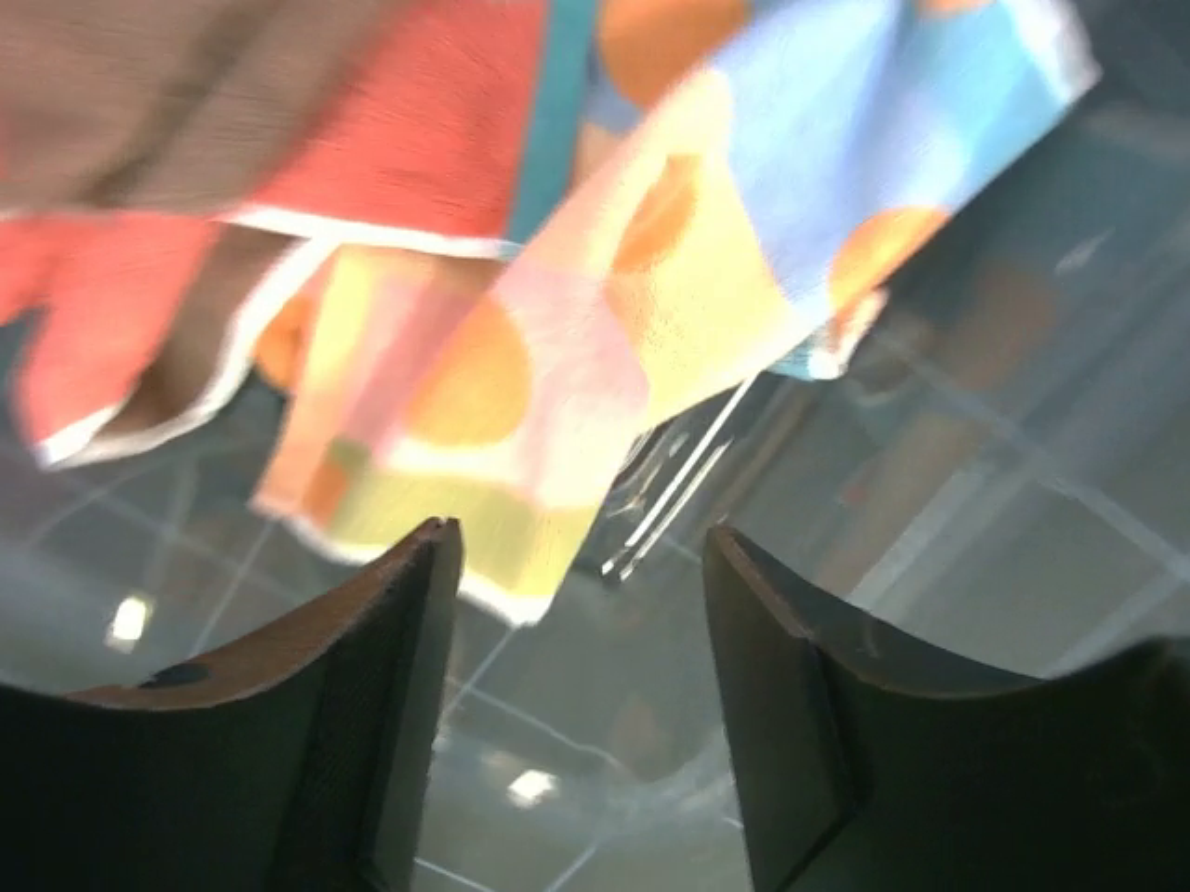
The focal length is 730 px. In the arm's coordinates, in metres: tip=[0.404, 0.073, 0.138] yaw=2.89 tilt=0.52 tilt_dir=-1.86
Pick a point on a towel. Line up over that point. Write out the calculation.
Towel: at (555, 218)
Spot straight below the gripper: (577, 454)
Offset right in the picture ~ -0.006 m
Offset up in the picture ~ 0.059 m
Picture right, in the arm's axes = (cos(yaw), sin(yaw)) = (cos(2.89), sin(2.89)) = (-0.969, 0.249)
Picture up, in the arm's axes = (-sin(yaw), cos(yaw)) = (-0.249, -0.969)
Move = offset right * picture right + offset up * picture up = -0.006 * (-0.969, 0.249) + 0.059 * (-0.249, -0.969) = (-0.009, -0.059) m
Goal = tip + move = (0.404, 0.073) + (-0.009, -0.059) = (0.395, 0.014) m
Distance to move = sqrt((-0.009)**2 + (-0.059)**2) = 0.060 m
Already lined up (within 0.02 m)? 0.060 >= 0.02, so no
